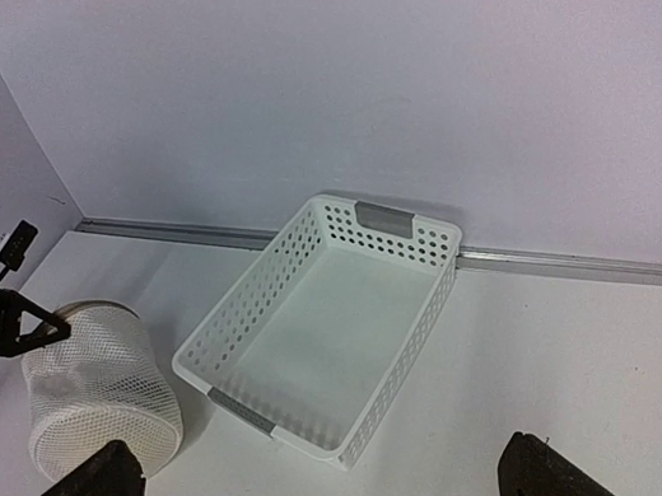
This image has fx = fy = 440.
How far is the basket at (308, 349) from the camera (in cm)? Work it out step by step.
Actual size ≈ 21.4 cm
Opposite edges: (250, 267), (413, 360)
Apparent size = sqrt((413 - 250)^2 + (360 - 267)^2) = 188 px
Distance = focal length * actual size / apparent size = 440 * 21.4 / 188 = 50.1 cm
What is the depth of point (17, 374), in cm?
56.7
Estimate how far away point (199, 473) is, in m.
0.41
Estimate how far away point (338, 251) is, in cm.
61.0
